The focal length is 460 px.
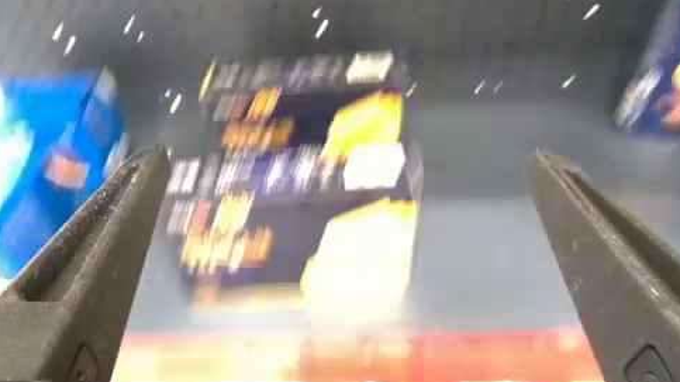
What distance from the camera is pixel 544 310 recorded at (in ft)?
1.040

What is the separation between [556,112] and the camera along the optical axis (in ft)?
1.559

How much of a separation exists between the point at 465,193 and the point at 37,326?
36.6 centimetres

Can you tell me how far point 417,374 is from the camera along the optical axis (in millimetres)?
289

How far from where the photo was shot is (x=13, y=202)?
0.297 metres

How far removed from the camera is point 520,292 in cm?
32.8

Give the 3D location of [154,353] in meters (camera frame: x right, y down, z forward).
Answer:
(-0.123, 0.107, 0.297)

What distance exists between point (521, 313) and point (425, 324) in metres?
0.065

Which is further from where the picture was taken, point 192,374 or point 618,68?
point 618,68

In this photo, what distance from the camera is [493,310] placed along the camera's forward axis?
31.7cm

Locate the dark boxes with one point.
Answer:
[299,198]

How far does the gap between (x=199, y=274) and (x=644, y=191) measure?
365mm

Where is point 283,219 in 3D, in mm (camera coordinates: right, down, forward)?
(-34, 17, 278)

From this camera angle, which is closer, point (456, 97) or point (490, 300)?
point (490, 300)

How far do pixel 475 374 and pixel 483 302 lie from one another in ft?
0.171

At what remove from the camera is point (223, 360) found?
0.295m

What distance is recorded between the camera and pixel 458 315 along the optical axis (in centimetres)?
31.6
